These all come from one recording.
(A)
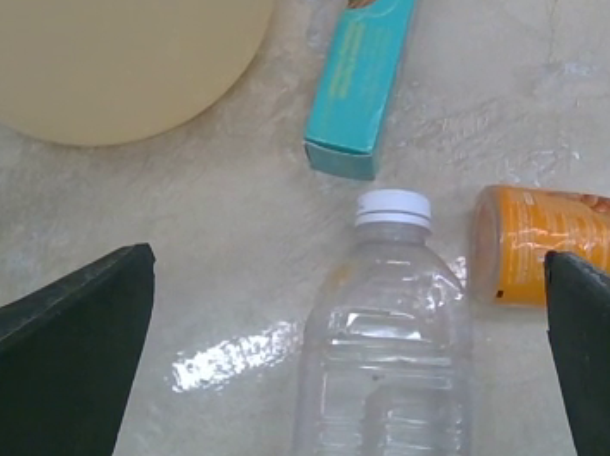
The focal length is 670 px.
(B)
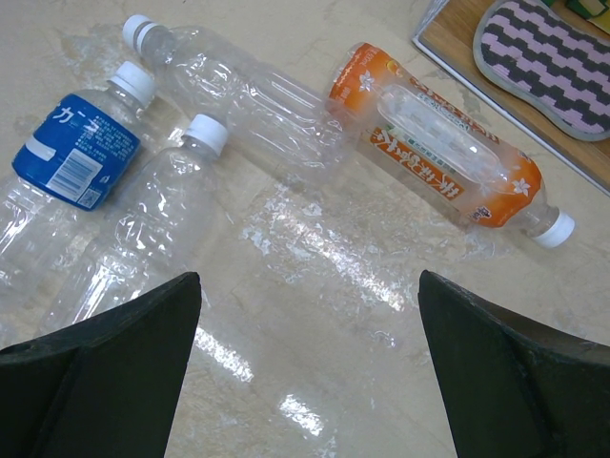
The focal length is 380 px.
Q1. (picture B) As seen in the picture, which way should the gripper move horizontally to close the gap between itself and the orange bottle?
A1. Right.

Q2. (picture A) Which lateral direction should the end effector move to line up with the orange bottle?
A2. Right.

